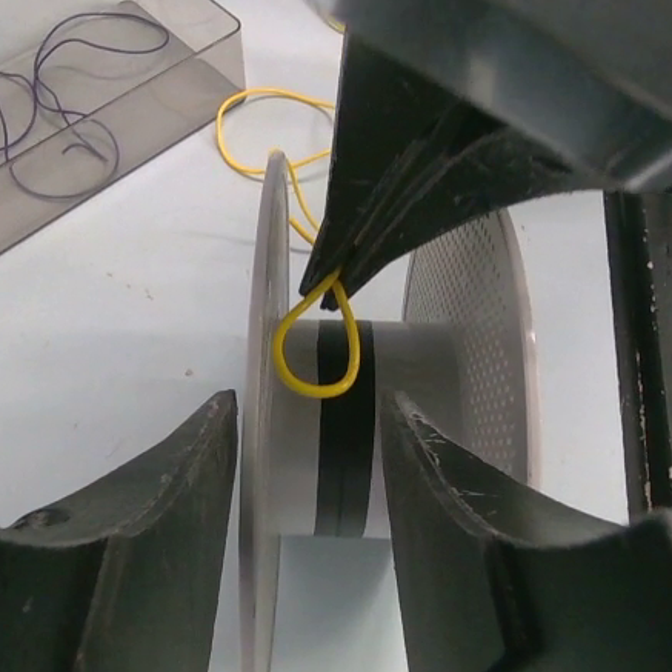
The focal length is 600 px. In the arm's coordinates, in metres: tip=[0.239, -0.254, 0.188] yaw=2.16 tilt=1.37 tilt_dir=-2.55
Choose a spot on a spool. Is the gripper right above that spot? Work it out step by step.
Spool: at (459, 352)
Spot straight below the gripper: (310, 455)
Error right in the image ~ 0.048 m
Error up in the image ~ 0.030 m
Image right, in the arm's axes = (cos(yaw), sin(yaw)) = (cos(2.16), sin(2.16)) = (-0.556, 0.831)
Image up, in the arm's axes = (-sin(yaw), cos(yaw)) = (-0.831, -0.556)
Move = error right * image right + error up * image up = 0.048 * (-0.556, 0.831) + 0.030 * (-0.831, -0.556) = (-0.052, 0.023) m
Target = tip + move = (0.239, -0.254) + (-0.052, 0.023) = (0.187, -0.231) m
Length of the move = sqrt((-0.052)**2 + 0.023**2) = 0.057 m
Lined up (within 0.02 m)? 0.057 >= 0.02, so no
